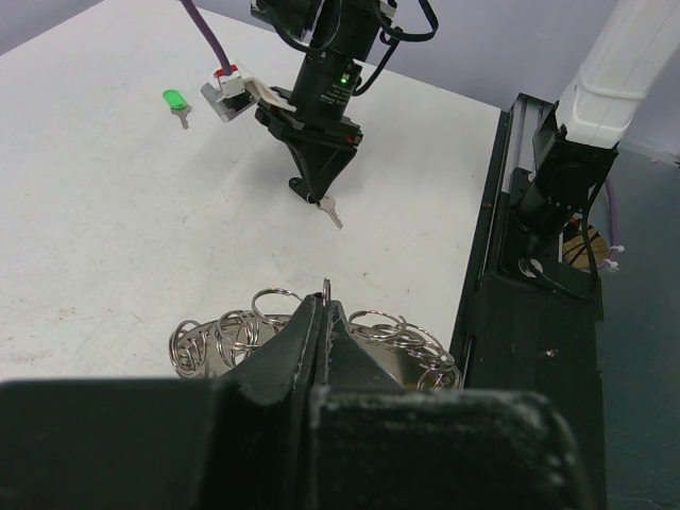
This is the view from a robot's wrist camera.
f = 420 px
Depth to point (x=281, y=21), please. 37.2 cm
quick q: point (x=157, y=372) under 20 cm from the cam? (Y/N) N
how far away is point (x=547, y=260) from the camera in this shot 49.9 cm
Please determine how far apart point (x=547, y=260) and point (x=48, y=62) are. 72.9 cm
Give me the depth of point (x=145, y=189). 48.1 cm
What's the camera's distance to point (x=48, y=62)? 58.9 cm
